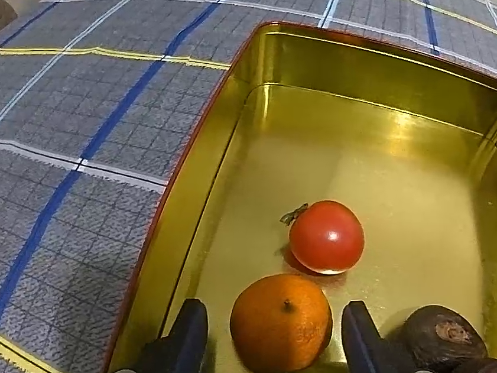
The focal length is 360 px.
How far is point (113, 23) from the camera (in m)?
0.281
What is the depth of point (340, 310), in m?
0.153
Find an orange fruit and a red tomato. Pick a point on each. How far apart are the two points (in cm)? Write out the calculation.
Orange fruit: at (282, 319), depth ≈ 11.6 cm
Red tomato: at (328, 239), depth ≈ 14.3 cm
Difference across the image ≈ 3.1 cm
Depth difference = 14.3 − 11.6 = 2.7 cm
Straight-line distance = √(difference across the image² + depth difference²) = √(3.1² + 2.7²) = 4.1 cm
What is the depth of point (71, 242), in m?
0.163
